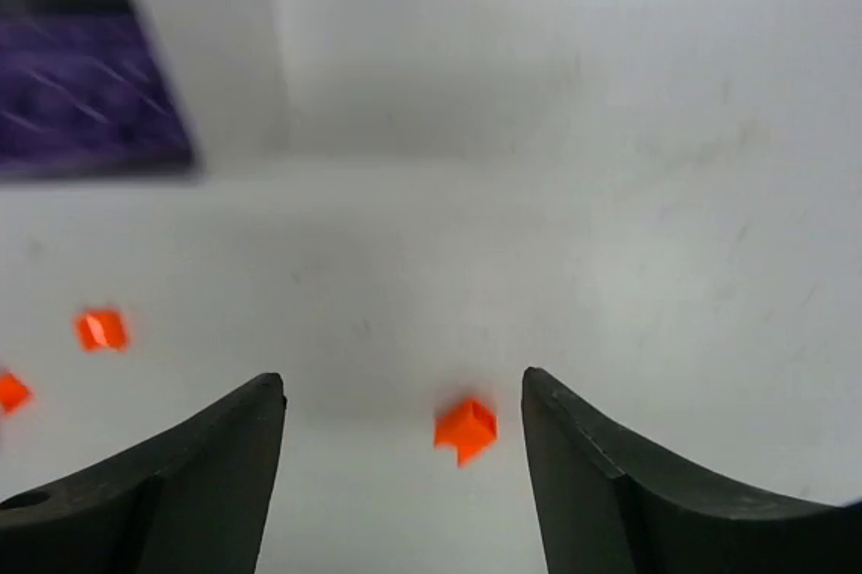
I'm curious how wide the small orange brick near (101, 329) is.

0.021 meters

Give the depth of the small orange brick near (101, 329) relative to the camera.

0.253 meters

